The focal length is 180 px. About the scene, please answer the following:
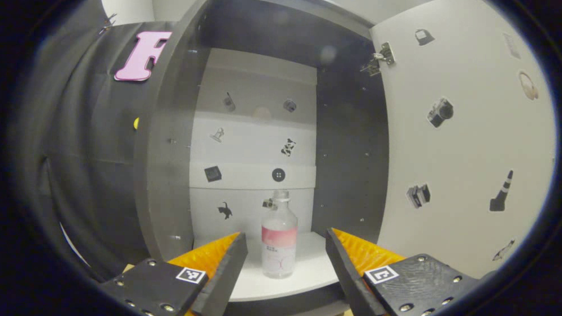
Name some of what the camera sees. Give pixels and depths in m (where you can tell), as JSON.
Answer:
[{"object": "clear bottle", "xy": [279, 239]}, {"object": "door", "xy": [462, 135]}, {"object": "white shelf", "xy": [315, 270], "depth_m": 0.315}, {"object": "open cabinet", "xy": [157, 163], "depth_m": 0.171}]

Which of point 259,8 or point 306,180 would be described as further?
point 306,180

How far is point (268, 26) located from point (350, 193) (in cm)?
49.7

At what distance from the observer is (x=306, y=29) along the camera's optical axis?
32.6 centimetres

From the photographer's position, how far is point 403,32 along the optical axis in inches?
8.22

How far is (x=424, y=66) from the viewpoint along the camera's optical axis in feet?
0.642

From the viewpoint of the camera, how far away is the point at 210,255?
0.345ft

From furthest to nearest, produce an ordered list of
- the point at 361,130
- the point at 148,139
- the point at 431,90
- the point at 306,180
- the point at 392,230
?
1. the point at 306,180
2. the point at 361,130
3. the point at 392,230
4. the point at 431,90
5. the point at 148,139

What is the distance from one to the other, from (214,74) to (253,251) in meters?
0.558

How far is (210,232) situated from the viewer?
447 mm

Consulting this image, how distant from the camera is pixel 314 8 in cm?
25.3

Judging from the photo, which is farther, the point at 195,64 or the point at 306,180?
the point at 306,180

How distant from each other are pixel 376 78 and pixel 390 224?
34.1 cm

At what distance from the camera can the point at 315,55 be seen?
464 mm

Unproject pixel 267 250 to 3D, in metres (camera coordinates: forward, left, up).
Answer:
(0.279, 0.025, -0.186)

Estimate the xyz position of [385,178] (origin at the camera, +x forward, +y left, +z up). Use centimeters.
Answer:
(30.6, -19.9, -4.9)

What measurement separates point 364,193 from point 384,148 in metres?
0.121

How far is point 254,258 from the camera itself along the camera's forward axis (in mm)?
370
